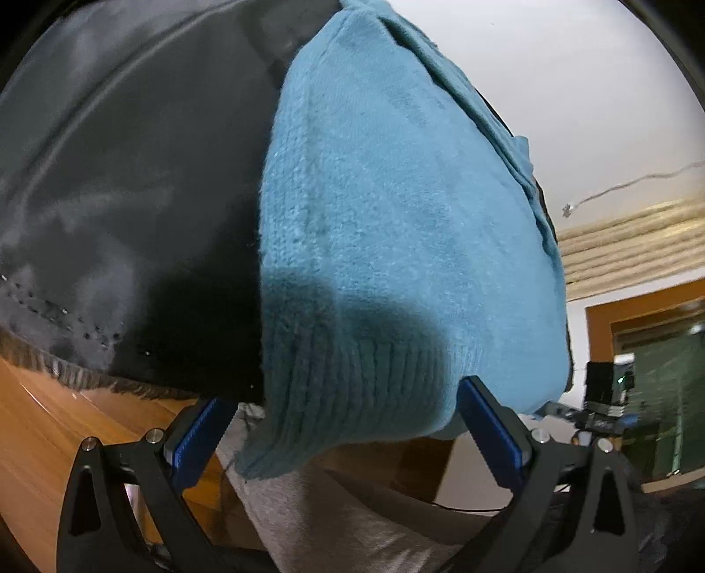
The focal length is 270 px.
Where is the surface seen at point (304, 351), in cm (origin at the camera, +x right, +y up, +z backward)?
(-1.2, -1.3, -6.9)

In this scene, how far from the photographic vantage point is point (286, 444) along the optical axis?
7.2 cm

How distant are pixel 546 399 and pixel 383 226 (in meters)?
0.298

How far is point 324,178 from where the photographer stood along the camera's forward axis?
83mm

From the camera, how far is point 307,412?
7.0 centimetres

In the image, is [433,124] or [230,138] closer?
[230,138]

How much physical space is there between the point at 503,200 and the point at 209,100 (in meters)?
0.255

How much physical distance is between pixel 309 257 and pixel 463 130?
0.240 m

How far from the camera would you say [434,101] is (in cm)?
17.7

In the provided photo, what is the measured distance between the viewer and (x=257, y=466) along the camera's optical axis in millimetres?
75

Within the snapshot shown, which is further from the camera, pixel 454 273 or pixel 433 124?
pixel 433 124

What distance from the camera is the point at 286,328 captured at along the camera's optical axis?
68 mm

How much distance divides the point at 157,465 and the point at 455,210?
0.581ft

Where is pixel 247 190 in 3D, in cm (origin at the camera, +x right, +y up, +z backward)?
(-3.4, 3.7, -8.1)

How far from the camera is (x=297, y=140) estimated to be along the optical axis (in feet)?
0.243

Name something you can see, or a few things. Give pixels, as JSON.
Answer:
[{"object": "light blue knit sweater", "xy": [397, 229]}]

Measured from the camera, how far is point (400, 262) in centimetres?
9.7

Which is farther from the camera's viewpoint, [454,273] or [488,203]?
[488,203]
